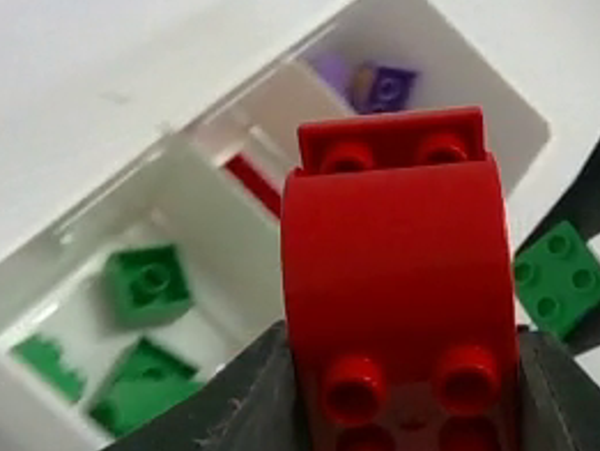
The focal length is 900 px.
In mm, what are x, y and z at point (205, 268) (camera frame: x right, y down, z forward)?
(-45, 21, 465)

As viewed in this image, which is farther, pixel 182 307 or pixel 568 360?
pixel 182 307

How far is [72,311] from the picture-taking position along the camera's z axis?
431 mm

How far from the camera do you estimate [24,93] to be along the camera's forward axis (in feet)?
1.561

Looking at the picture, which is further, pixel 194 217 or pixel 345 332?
pixel 194 217

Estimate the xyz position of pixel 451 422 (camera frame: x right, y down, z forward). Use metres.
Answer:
(0.023, 0.030, 0.134)

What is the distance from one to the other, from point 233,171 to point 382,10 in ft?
0.445

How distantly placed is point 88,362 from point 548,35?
0.467 metres

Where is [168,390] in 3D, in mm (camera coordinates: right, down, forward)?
(-56, 73, 411)

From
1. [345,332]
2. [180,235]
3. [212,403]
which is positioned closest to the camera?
[212,403]

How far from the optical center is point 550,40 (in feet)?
2.338

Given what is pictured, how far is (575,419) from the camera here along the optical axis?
0.096m

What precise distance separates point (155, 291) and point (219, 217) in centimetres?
4.5

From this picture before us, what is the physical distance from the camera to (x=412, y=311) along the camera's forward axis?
0.128m

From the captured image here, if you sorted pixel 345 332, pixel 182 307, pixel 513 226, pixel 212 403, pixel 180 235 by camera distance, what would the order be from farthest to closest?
pixel 513 226, pixel 180 235, pixel 182 307, pixel 345 332, pixel 212 403

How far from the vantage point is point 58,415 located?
0.320m

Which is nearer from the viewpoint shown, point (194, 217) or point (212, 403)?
point (212, 403)

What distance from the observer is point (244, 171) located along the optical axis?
476mm

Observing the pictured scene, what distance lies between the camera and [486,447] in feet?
0.435

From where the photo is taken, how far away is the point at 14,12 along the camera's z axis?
0.495m

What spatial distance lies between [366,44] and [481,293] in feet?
1.412

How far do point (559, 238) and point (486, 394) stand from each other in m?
0.196
